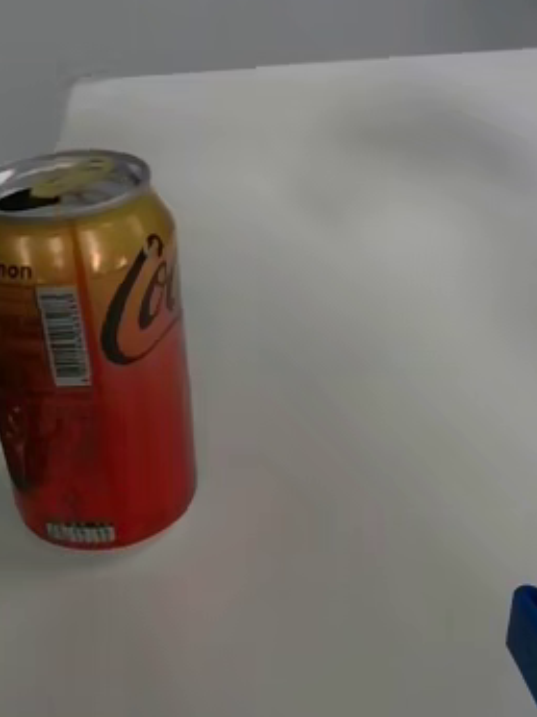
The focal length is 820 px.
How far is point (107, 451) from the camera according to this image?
0.245m

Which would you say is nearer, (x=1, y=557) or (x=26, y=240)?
(x=26, y=240)

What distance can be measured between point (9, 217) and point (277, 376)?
17.2 centimetres

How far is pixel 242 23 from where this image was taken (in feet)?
5.556

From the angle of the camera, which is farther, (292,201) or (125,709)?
(292,201)

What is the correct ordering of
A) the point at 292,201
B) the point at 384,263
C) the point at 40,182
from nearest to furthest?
the point at 40,182
the point at 384,263
the point at 292,201

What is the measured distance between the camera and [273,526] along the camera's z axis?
0.281m

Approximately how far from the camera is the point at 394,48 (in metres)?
1.763

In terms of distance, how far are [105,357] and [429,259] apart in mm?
290

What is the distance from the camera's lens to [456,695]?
22.6 cm

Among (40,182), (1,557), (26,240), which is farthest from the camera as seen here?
(1,557)

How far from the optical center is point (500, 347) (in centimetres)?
39.3

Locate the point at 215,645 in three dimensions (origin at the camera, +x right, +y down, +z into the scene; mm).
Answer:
(-16, 84, 236)

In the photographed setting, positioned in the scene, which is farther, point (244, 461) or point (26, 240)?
point (244, 461)

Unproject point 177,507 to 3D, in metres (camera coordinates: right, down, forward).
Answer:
(-0.031, 0.051, 0.278)

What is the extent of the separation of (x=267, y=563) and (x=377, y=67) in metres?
0.747

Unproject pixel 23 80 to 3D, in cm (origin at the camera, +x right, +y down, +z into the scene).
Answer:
(-50.9, -57.9, 168.4)

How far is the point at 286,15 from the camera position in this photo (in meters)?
1.696

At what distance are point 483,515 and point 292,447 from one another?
0.075 metres

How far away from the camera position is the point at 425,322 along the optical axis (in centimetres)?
41.2

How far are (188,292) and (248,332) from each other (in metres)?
0.052

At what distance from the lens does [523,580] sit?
0.265 metres

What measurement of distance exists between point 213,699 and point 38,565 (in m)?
0.077
